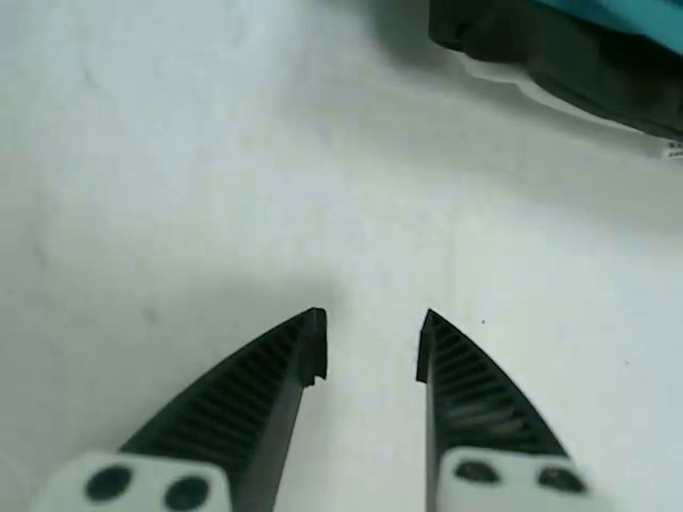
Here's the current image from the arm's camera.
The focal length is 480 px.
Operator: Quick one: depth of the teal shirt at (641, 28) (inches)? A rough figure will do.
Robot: 5 in.
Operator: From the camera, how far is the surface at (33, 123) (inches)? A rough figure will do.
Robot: 6 in.
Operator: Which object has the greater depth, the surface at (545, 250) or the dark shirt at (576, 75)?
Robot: The surface at (545, 250).
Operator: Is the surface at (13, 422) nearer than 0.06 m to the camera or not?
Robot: Nope.
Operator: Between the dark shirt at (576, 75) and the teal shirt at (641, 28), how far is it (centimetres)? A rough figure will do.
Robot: 2 cm.
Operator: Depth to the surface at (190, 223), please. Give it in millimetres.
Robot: 147 mm.
